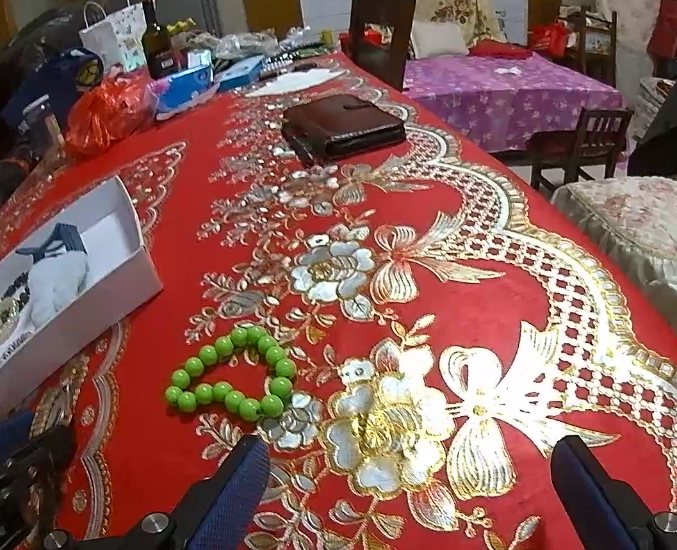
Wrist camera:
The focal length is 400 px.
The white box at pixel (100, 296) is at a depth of 0.215 m.
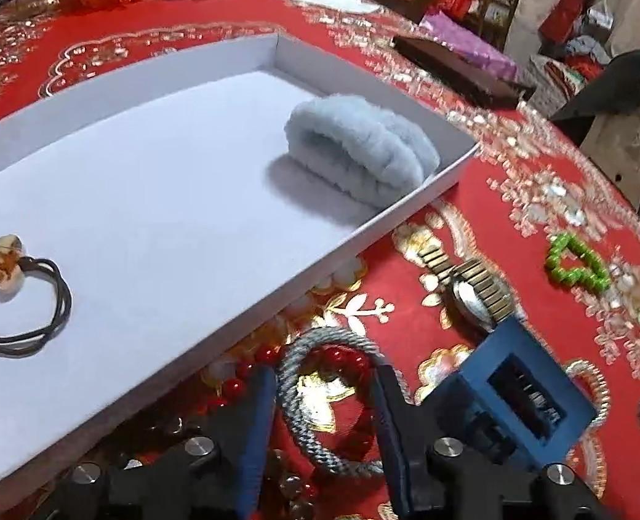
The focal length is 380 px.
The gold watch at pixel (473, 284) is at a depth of 0.175 m.
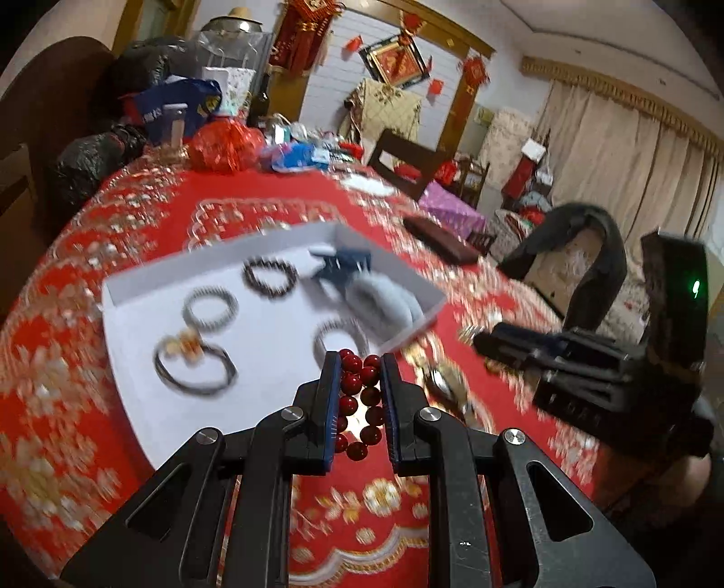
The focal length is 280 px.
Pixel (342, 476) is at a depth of 0.169 m.
